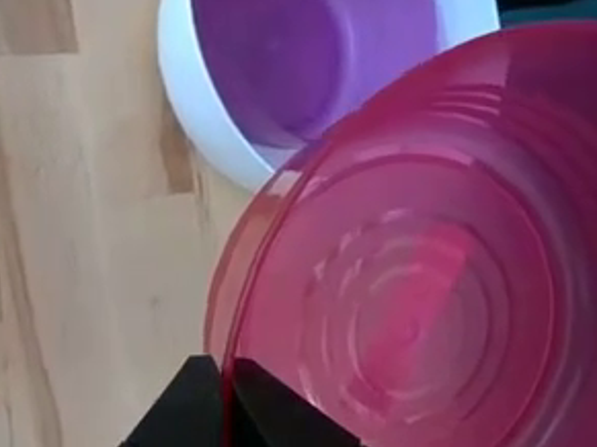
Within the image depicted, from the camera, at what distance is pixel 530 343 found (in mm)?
155

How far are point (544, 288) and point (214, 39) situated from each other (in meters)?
0.203

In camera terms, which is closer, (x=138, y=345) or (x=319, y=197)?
(x=319, y=197)

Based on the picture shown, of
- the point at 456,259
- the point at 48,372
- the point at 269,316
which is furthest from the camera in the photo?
the point at 48,372

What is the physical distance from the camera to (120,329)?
0.271m

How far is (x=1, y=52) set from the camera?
0.836 feet

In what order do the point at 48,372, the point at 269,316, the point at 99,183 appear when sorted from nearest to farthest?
the point at 269,316 → the point at 48,372 → the point at 99,183

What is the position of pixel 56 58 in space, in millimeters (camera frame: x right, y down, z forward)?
(-100, -69, 269)

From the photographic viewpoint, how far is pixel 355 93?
343mm

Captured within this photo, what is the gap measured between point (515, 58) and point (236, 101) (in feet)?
0.629

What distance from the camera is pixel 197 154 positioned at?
0.303 metres

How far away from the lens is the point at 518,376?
154mm

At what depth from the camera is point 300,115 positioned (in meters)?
0.331

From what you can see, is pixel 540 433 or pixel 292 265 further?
pixel 540 433

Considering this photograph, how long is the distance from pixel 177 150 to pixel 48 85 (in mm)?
63

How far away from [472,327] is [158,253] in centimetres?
16.7

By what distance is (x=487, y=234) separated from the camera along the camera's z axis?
0.150 metres

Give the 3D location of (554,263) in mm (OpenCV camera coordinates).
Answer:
(54, 9, 156)

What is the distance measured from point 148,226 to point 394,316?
0.165 meters

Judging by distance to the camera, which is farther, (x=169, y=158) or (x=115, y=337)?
(x=169, y=158)

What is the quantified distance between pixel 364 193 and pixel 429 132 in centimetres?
1.7

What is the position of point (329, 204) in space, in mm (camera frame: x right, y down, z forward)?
(5, -4, 134)

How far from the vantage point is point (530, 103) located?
5.56 inches
